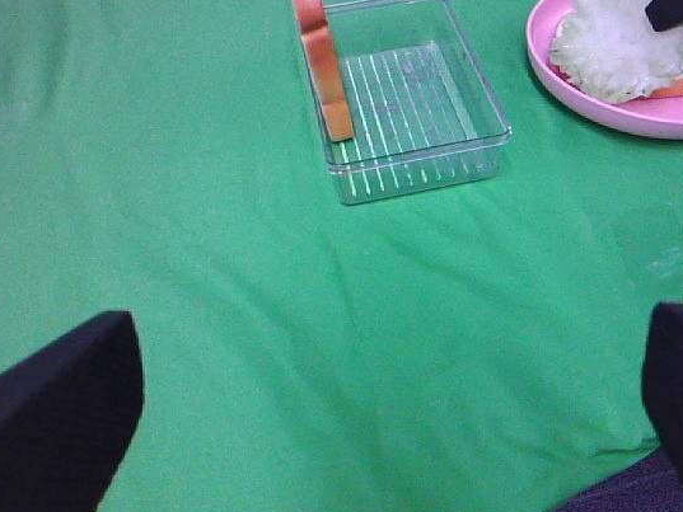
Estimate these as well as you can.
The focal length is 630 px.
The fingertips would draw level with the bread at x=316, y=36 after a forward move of 334 millimeters.
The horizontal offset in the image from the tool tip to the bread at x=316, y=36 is 47 millimeters to the left.
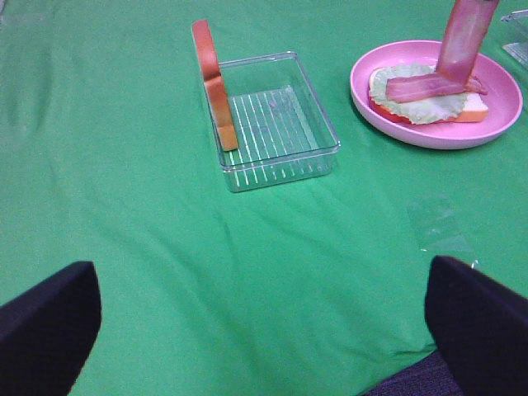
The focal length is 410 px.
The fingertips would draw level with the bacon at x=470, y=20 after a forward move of 364 millimeters.
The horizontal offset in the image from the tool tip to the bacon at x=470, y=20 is 227 millimeters to the right.
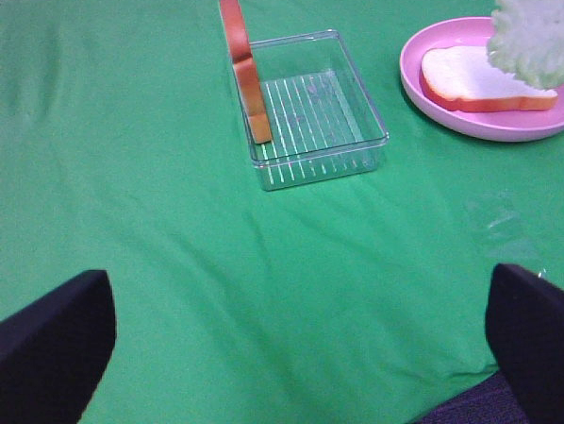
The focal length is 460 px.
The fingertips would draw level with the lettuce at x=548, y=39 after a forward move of 317 millimeters.
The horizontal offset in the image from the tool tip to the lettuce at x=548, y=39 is 219 millimeters to the right.
